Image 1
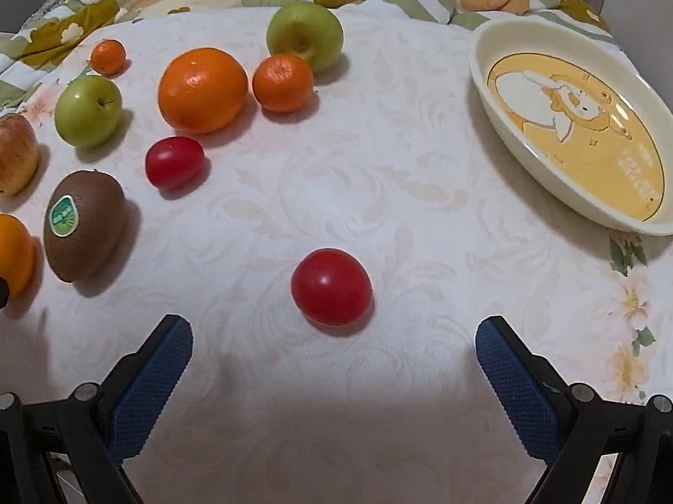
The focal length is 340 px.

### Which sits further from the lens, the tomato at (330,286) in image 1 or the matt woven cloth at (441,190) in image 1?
the matt woven cloth

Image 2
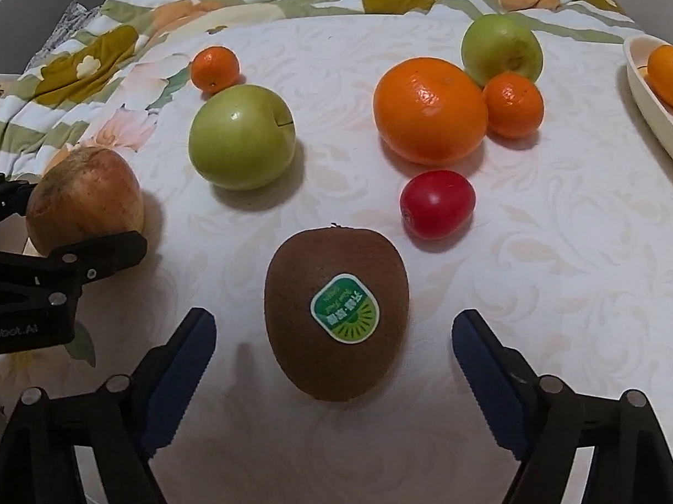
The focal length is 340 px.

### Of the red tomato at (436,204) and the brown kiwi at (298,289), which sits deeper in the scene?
the red tomato

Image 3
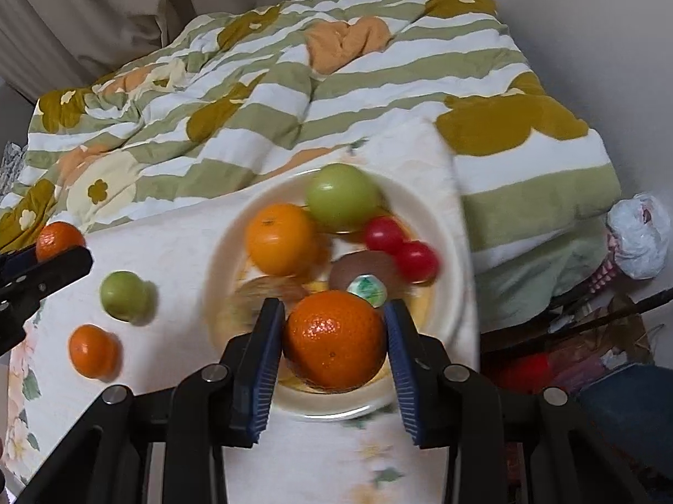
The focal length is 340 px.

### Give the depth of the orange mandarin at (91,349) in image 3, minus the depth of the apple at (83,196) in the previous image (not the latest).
13 cm

